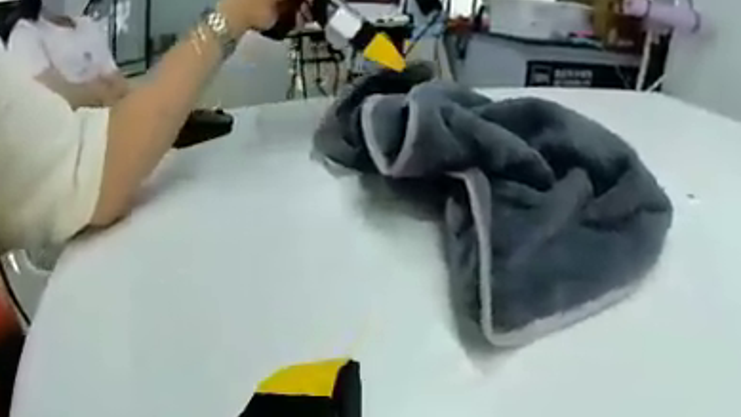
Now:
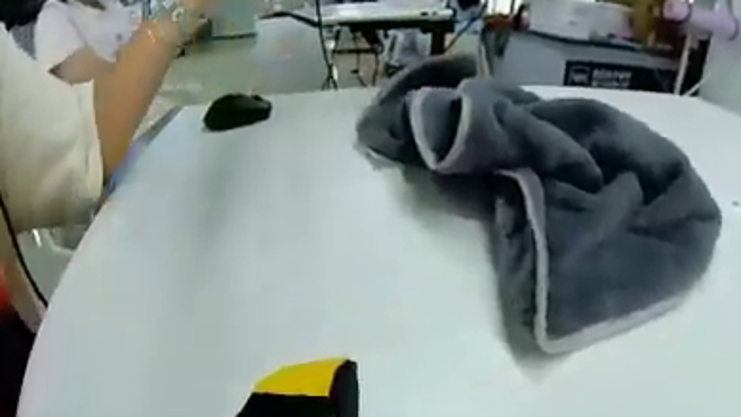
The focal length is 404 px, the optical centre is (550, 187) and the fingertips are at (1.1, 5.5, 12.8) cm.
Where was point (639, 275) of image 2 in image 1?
[589, 267]
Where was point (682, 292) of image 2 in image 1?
[634, 282]
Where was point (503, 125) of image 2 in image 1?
[451, 128]
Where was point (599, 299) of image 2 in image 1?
[550, 293]
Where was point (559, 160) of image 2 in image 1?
[507, 160]
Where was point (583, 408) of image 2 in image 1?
[536, 398]
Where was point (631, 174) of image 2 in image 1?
[581, 170]
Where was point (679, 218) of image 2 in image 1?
[628, 210]
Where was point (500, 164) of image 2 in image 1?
[448, 166]
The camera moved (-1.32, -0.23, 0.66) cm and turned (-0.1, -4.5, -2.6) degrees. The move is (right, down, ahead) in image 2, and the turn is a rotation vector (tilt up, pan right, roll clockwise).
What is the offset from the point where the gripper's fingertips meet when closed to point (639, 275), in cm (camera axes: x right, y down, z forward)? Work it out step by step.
Match in image 1: (589, 267)
Lens distortion: too large to triangulate
Estimated depth ~ 23.4 cm
Right of the camera ~ 5.3 cm
Down from the camera ~ 5.3 cm
Offset = (right, down, depth) - fingertips = (5.3, 5.3, 23.4) - (1.1, 5.5, 12.8) = (4.2, -0.2, 10.6) cm
Is that point where the fingertips would close? no
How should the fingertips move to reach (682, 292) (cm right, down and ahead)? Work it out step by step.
Match in image 1: (634, 282)
Lens distortion: too large to triangulate
Estimated depth ~ 23.9 cm
Right of the camera ~ 8.3 cm
Down from the camera ~ 6.6 cm
Offset = (right, down, depth) - fingertips = (8.3, 6.6, 23.9) - (1.1, 5.5, 12.8) = (7.2, 1.1, 11.1) cm
Is that point where the fingertips would close? no
